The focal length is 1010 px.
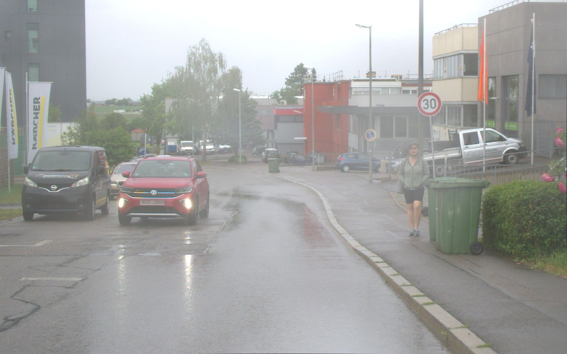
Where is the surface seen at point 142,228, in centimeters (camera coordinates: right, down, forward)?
(-291, 114, 2118)

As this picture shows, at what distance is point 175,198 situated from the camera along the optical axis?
22.6 m

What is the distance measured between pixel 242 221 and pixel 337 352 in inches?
590

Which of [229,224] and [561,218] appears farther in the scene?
[229,224]

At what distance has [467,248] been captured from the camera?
46.6 feet

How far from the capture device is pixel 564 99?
1973 inches

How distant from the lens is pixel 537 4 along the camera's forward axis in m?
49.8

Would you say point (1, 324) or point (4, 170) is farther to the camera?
point (4, 170)

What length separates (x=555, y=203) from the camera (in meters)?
13.3

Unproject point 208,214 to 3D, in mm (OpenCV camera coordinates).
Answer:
(-1692, 957, 23595)

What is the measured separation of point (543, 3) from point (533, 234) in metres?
38.6

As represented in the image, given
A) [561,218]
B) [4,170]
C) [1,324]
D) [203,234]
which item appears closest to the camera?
[1,324]

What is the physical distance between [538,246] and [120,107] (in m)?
45.9

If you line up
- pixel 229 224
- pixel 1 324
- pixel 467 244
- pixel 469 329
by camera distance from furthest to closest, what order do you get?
1. pixel 229 224
2. pixel 467 244
3. pixel 1 324
4. pixel 469 329

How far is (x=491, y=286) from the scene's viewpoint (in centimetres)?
1086

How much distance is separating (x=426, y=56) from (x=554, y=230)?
1192cm

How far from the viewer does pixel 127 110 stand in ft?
187

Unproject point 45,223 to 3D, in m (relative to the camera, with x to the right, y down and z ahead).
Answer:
(-5.26, 1.11, 22.58)

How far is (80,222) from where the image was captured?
22860 millimetres

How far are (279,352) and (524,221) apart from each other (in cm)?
648

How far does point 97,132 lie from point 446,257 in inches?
1358

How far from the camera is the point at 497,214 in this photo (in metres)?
15.3

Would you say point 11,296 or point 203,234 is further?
point 203,234
